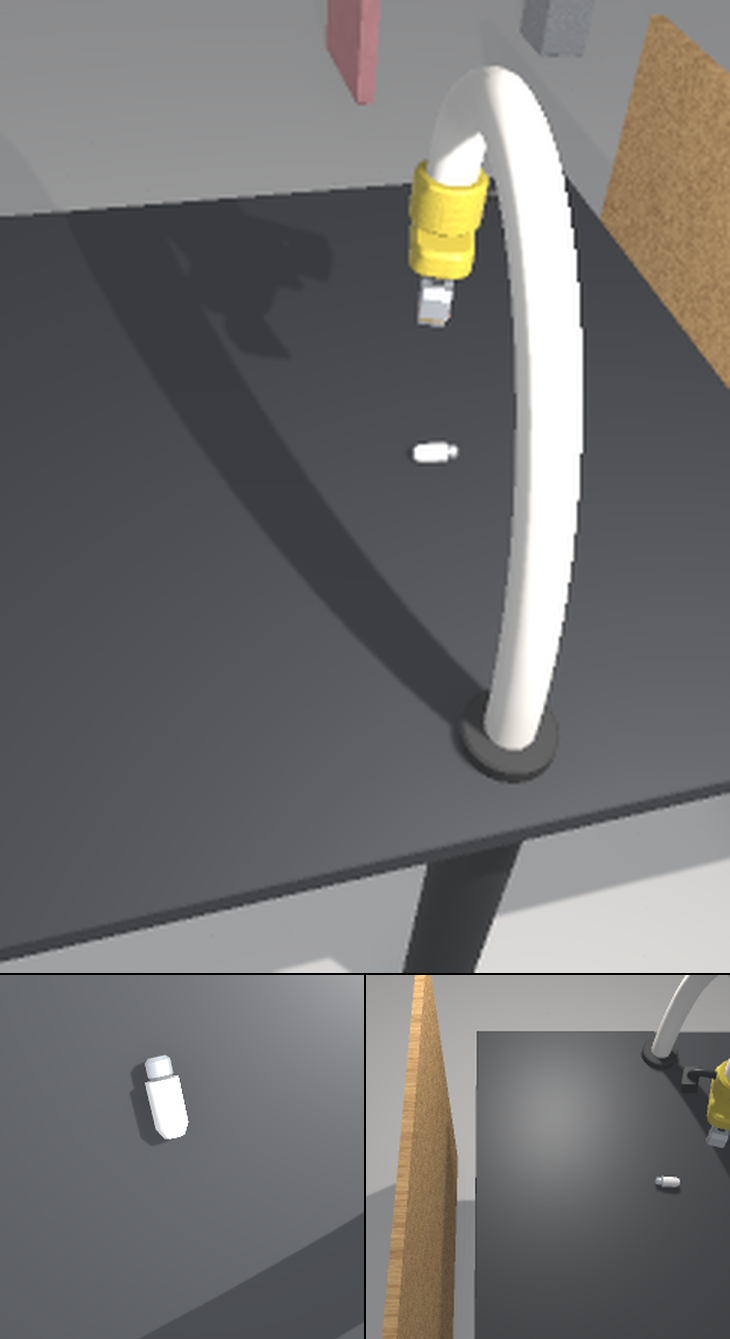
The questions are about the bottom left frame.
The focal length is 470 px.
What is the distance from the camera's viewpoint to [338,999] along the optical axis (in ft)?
0.97

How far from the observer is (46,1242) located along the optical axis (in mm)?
342

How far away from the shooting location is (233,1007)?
29.9cm

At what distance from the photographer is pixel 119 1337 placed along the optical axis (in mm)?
361

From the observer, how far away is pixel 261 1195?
0.33m

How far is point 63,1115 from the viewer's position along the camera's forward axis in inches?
12.52
